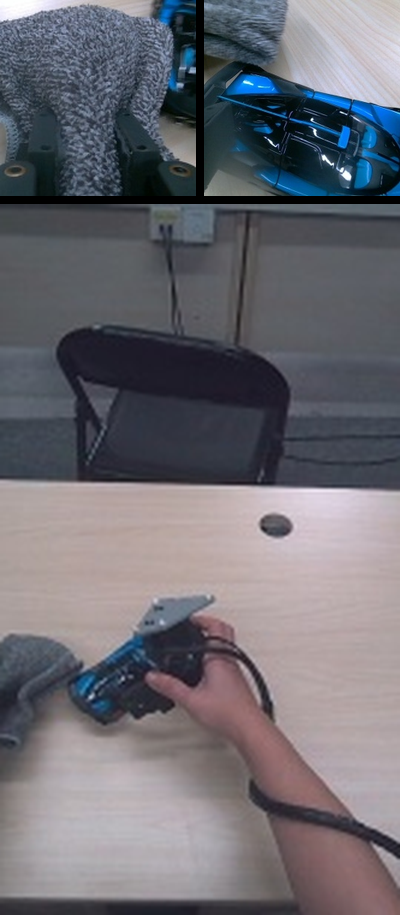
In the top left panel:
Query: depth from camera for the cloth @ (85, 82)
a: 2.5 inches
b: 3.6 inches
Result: b: 3.6 inches
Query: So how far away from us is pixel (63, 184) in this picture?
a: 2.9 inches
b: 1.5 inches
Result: a: 2.9 inches
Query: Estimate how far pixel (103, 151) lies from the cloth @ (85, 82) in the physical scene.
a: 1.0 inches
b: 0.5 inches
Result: a: 1.0 inches
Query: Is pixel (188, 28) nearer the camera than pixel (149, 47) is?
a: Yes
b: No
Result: b: No
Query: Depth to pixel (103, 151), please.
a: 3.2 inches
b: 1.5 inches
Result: a: 3.2 inches
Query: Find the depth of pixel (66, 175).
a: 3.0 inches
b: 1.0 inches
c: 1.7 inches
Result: a: 3.0 inches
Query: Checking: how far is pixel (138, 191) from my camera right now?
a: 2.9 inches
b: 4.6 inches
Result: a: 2.9 inches
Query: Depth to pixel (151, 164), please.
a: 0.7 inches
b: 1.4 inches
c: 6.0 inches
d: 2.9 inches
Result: d: 2.9 inches
